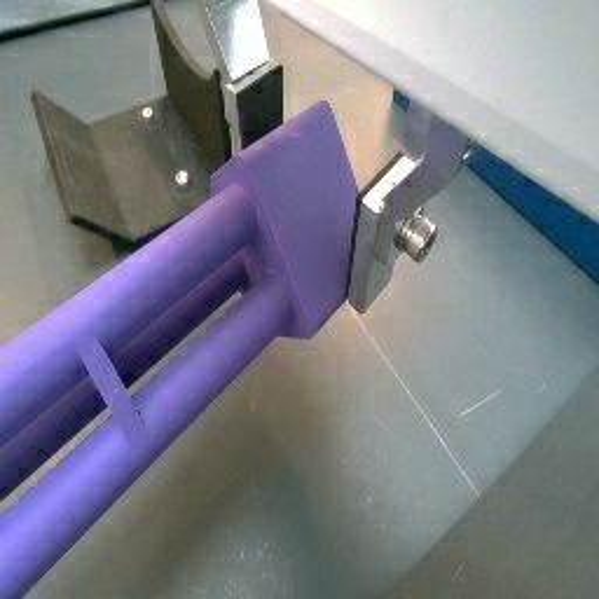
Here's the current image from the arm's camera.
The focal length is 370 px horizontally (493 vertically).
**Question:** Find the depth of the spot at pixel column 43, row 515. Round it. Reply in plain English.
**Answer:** The spot at pixel column 43, row 515 is at a depth of 10 cm.

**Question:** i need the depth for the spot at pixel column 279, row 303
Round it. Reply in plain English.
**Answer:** From the look of it, the spot at pixel column 279, row 303 is 13 cm from the camera.

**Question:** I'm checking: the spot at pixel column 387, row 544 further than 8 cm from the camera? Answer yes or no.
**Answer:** Yes

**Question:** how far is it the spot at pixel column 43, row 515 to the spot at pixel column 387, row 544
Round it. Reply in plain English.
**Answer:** The real-world distance between the spot at pixel column 43, row 515 and the spot at pixel column 387, row 544 is approximately 13 cm.

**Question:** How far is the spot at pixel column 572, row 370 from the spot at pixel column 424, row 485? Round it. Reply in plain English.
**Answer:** Measured in 3D, the distance from the spot at pixel column 572, row 370 to the spot at pixel column 424, row 485 is 11 cm.

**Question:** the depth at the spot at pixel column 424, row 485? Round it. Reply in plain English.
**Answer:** The distance between the camera and the spot at pixel column 424, row 485 comes out to 18 cm.

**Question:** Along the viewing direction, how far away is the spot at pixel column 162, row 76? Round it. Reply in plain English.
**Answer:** From the viewpoint of this photo, the spot at pixel column 162, row 76 is 35 cm away.

